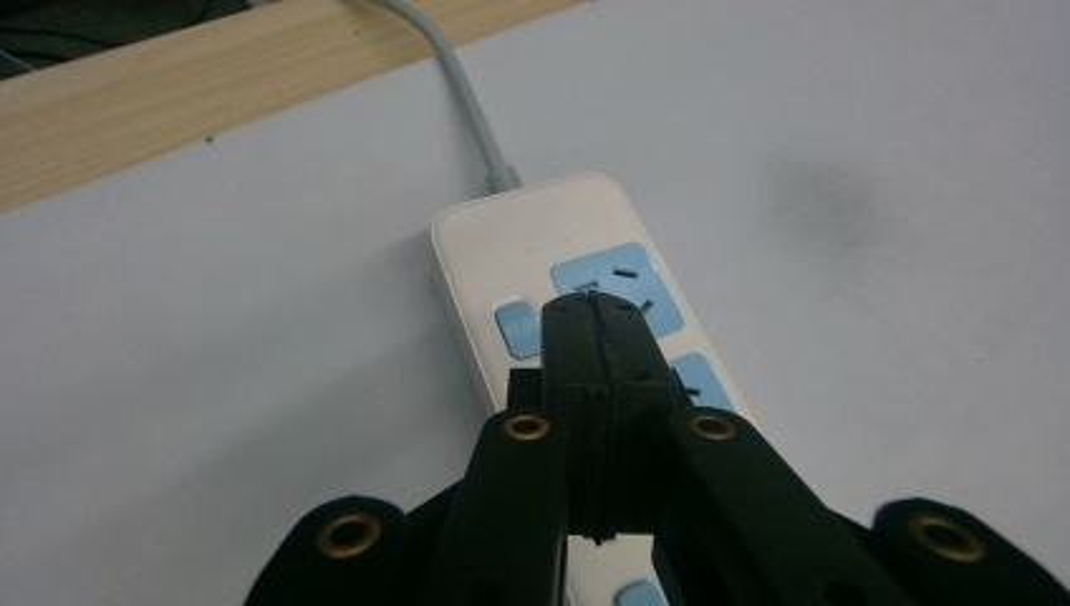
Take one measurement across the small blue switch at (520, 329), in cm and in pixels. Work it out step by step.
Physical size ≈ 1.7 cm
Edge pixels: (510, 305), (531, 356)
Size in pixels = √((531 − 510)² + (356 − 305)²) = 55 px
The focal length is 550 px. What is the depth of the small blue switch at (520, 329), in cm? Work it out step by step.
Depth = focal length × physical size / size in pixels = 550 × 1.7 / 55 = 17.0 cm
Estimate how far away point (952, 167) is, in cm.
25.9
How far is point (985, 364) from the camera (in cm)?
21.3
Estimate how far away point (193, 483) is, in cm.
16.3
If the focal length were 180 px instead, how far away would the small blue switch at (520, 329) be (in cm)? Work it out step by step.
Depth = focal length × physical size / size in pixels = 180 × 1.7 / 55 = 5.6 cm
